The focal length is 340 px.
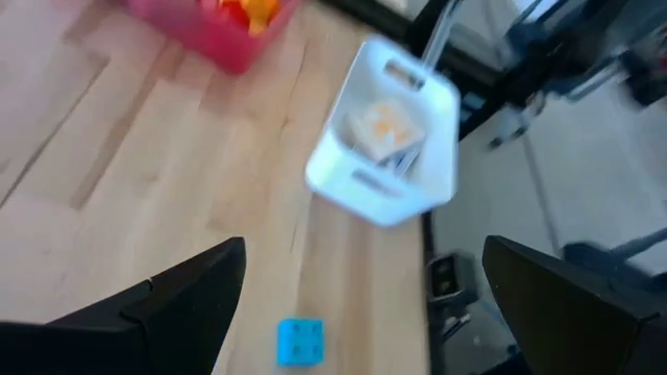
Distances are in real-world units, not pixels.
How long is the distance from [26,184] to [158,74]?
155 mm

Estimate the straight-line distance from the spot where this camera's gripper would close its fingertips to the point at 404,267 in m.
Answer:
0.270

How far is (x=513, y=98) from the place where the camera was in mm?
662

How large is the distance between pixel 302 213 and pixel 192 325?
26.3cm

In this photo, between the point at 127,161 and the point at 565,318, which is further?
the point at 127,161

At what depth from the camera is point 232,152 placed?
33.4cm

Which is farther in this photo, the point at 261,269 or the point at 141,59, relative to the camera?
the point at 141,59

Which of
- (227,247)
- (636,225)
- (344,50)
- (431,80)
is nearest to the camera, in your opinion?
(227,247)

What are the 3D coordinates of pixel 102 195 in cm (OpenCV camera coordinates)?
(-18.3, 0.4, 26.2)

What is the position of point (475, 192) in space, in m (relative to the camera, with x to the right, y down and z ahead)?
(0.762, 0.008, 1.842)

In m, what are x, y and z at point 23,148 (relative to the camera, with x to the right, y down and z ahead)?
(-0.236, -0.032, 0.252)

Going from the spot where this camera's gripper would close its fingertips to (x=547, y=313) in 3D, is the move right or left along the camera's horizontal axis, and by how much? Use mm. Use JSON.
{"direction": "right", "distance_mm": 40}

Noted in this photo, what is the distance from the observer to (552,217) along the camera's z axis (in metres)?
2.068

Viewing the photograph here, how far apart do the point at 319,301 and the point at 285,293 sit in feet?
0.107

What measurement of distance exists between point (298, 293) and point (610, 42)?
0.635m

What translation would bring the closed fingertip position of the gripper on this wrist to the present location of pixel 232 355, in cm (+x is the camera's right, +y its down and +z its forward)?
(-8.8, 10.5, 14.2)

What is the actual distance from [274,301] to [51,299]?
5.96 inches

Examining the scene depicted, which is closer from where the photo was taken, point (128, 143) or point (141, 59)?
point (128, 143)

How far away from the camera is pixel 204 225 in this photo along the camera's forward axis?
28.8 cm

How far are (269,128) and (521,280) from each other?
32.0 cm

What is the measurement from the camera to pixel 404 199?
0.324m

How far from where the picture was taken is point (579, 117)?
301.3 cm

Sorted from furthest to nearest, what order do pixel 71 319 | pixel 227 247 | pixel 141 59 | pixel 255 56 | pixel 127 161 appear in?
pixel 255 56, pixel 141 59, pixel 127 161, pixel 227 247, pixel 71 319

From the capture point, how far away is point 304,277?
1.007 ft

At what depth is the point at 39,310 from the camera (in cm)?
21.4

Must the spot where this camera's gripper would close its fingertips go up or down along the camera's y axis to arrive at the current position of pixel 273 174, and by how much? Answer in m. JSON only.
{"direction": "up", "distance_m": 0.036}

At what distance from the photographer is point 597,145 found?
2886mm
